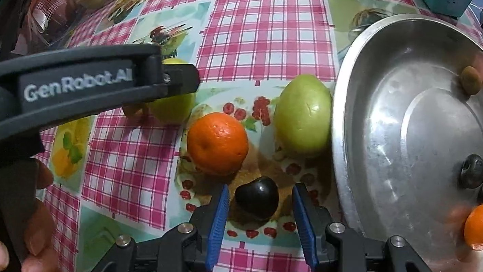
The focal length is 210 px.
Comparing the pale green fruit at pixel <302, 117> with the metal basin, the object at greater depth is the metal basin.
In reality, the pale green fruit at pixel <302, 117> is 32 millimeters wide.
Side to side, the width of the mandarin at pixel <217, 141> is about 38 millimeters.
